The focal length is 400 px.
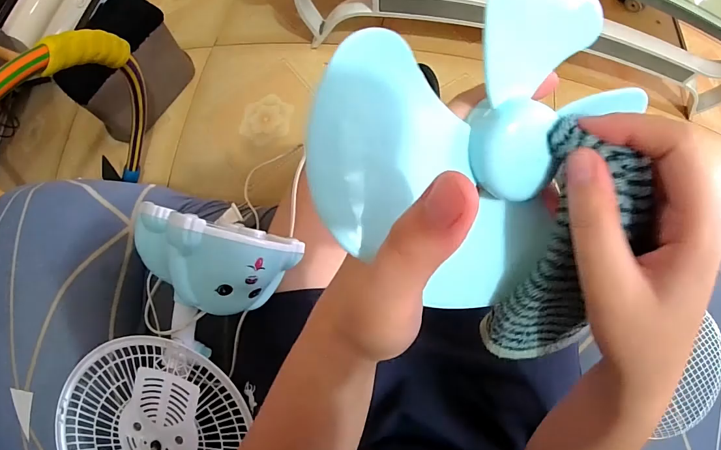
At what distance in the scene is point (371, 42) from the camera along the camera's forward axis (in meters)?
0.119

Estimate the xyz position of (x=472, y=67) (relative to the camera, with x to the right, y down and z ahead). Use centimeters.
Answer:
(27.6, -42.7, 98.0)

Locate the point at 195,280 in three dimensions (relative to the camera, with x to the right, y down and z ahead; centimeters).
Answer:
(-13.4, 4.0, 30.3)

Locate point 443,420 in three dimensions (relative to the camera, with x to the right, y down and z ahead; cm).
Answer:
(7.4, 18.3, 33.9)

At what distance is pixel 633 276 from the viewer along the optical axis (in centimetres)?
12.2

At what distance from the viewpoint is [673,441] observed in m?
0.375

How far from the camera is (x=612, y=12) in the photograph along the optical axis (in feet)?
2.499

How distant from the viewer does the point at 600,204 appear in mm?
127

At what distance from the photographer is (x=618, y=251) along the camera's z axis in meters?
0.124

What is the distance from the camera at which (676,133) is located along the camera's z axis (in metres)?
0.111

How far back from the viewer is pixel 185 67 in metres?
0.928

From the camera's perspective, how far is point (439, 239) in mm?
109
